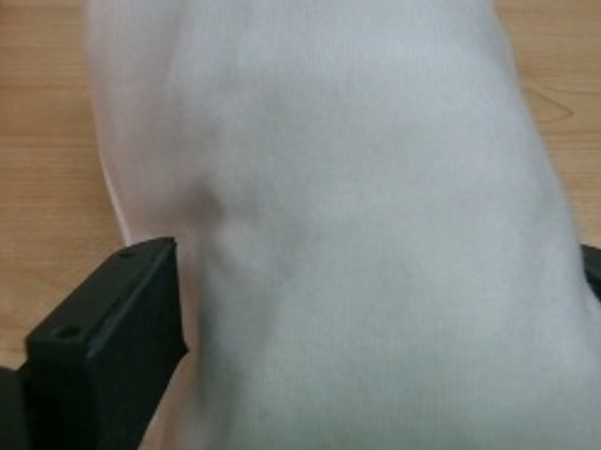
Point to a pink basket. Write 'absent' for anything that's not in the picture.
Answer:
absent
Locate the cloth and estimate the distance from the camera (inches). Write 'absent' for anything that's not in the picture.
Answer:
[350, 168], 2.5 inches
